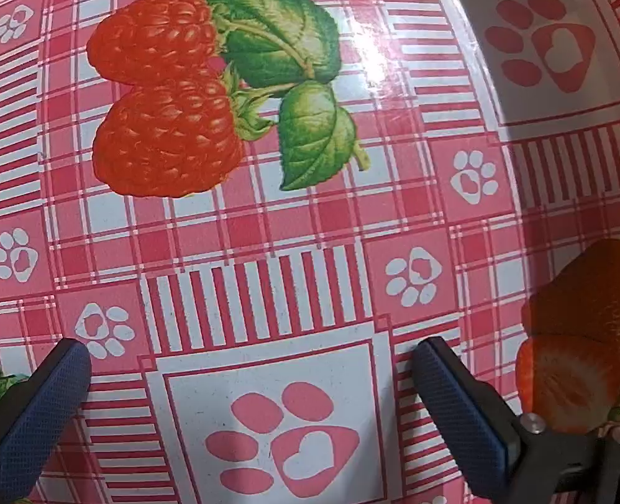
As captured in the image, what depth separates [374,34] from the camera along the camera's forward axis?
11.8cm

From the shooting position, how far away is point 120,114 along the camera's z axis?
0.346 ft

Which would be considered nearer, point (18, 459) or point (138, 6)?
point (18, 459)

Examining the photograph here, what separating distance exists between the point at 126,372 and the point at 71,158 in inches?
2.83

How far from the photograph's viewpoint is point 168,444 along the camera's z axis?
0.108 m

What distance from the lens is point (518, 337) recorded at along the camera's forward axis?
126mm

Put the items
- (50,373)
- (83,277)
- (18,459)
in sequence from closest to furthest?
(18,459)
(50,373)
(83,277)

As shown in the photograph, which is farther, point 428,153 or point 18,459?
point 428,153

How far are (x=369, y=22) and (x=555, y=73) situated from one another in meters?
0.077

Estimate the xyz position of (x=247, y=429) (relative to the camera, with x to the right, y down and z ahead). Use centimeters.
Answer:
(-1.8, 5.7, 11.2)

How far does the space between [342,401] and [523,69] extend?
13.9 centimetres

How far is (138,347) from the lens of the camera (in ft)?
0.350

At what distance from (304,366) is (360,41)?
0.109 m

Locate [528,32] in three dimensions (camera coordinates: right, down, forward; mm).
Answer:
(93, -85, 118)

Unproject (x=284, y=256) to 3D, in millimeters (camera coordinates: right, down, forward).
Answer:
(-8, 1, 114)

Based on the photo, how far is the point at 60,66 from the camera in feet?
0.333

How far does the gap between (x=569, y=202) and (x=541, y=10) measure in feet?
0.258

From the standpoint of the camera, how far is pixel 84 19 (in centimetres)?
10.3

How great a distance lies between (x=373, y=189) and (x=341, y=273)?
2.8cm

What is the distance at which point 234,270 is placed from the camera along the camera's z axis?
0.112 meters

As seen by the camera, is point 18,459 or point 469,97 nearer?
point 18,459

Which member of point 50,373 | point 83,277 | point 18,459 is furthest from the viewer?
point 83,277

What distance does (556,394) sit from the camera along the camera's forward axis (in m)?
0.121
